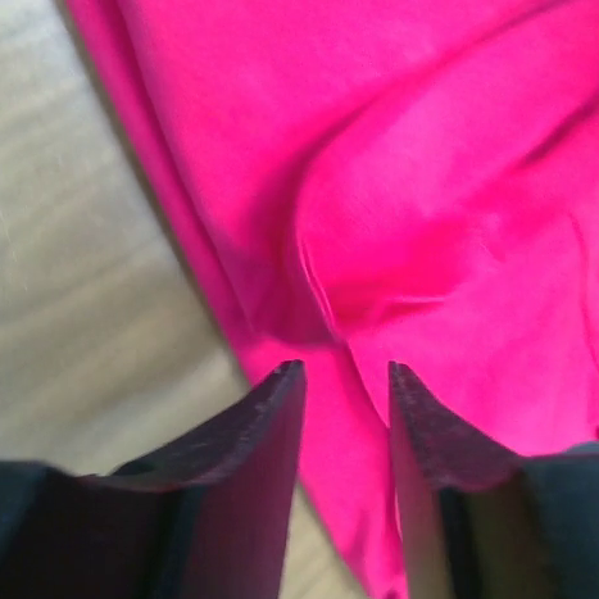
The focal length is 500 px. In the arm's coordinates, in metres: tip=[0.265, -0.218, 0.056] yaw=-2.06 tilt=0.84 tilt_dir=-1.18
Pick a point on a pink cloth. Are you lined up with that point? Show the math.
Pink cloth: at (391, 180)
Going straight down, the gripper lands at: (311, 350)
Gap right in the picture ≈ 0.036 m
Gap up in the picture ≈ 0.053 m
Picture right, in the arm's axes = (cos(yaw), sin(yaw)) = (cos(-2.06), sin(-2.06)) = (-0.470, -0.883)
Picture up, in the arm's axes = (-sin(yaw), cos(yaw)) = (0.883, -0.470)
Move = gap right × picture right + gap up × picture up = 0.036 × (-0.470, -0.883) + 0.053 × (0.883, -0.470) = (0.030, -0.057) m
Target = tip + move = (0.265, -0.218) + (0.030, -0.057) = (0.295, -0.275) m
Distance to move = √(0.030² + (-0.057)²) = 0.064 m
Lined up (within 0.02 m)? 0.064 ≥ 0.02, so no
